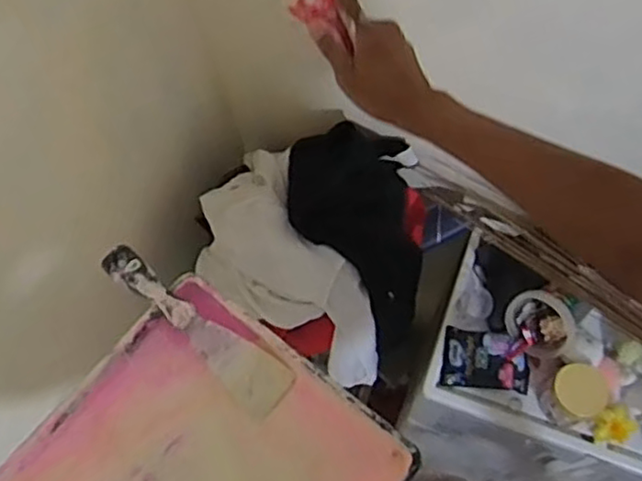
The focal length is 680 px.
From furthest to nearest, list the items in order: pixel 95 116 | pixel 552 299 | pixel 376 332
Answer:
pixel 376 332
pixel 552 299
pixel 95 116

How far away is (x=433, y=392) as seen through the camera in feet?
4.129

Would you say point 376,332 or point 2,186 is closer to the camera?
point 2,186

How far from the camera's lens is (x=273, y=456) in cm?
59.5

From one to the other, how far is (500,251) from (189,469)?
2.669 feet

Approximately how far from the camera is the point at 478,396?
125.5cm

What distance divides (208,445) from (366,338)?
794mm

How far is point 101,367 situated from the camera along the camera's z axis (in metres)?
0.634

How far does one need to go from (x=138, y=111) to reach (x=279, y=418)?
2.312 feet

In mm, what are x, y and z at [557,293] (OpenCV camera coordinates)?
(411, 92, 1175)

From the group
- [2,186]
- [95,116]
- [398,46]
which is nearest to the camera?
[398,46]

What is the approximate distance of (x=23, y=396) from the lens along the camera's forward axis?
1.099 metres

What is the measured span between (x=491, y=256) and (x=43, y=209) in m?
0.791

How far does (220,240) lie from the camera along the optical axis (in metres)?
1.230

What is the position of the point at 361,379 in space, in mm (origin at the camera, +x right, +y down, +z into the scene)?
(89, 307, 1500)

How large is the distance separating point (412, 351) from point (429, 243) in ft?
2.855

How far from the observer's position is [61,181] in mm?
1055

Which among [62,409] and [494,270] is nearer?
[62,409]

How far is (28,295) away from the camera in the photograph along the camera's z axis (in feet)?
3.529

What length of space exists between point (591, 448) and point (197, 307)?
0.894m

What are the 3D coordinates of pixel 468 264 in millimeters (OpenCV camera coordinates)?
(291, 48, 1336)

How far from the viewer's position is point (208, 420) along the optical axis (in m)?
0.615

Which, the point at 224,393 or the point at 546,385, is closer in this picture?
the point at 224,393
